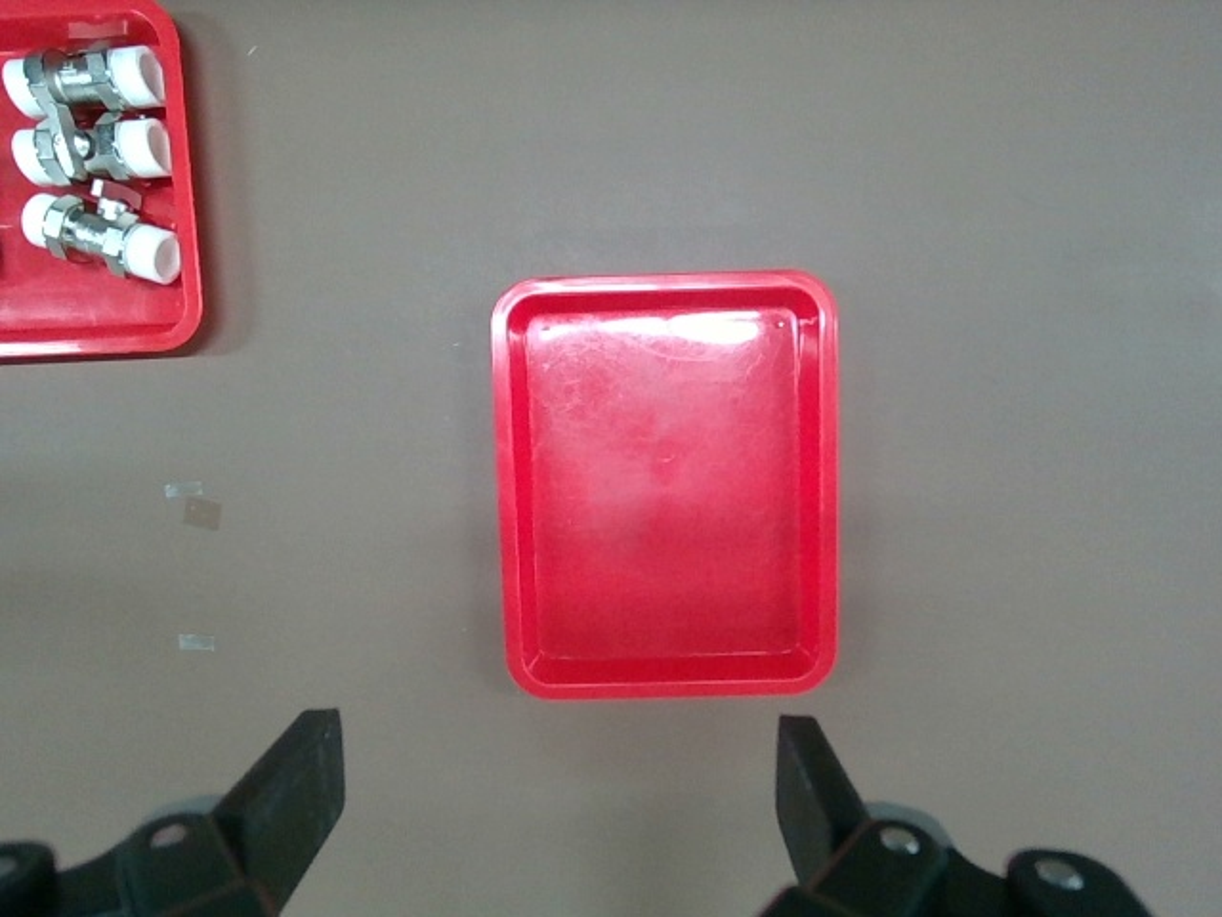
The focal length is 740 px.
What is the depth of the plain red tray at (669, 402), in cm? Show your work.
Actual span ≈ 32.9 cm
Edge pixels: (662, 276), (672, 696)
Span in pixels = √((672 - 662)² + (696 - 276)²) = 420 px
Depth = focal length · actual span / span in pixels = 740 · 32.9 / 420 = 58.0 cm
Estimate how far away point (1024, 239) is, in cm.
57.8
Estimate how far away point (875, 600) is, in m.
0.608
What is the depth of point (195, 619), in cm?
62.3
